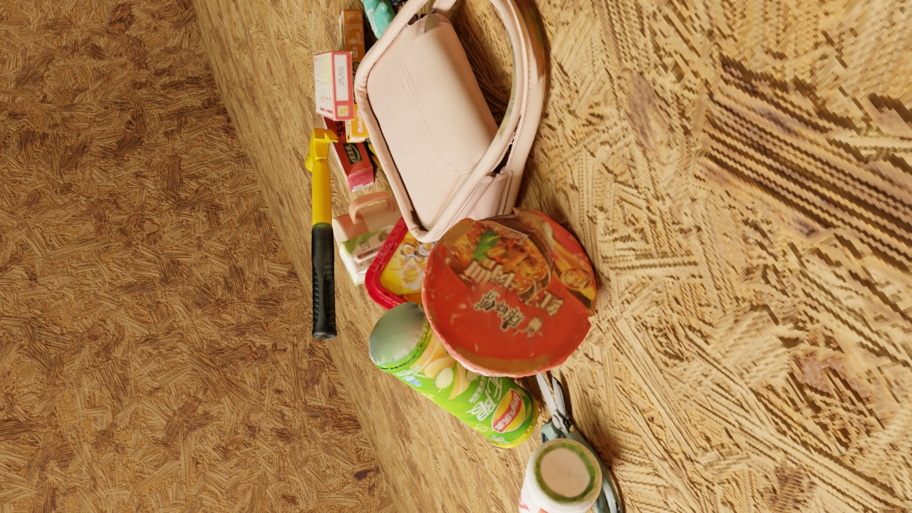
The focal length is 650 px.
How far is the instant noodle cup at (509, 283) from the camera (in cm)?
55.8
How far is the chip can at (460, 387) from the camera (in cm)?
67.3
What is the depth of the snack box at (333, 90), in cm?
80.7
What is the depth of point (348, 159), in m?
0.97
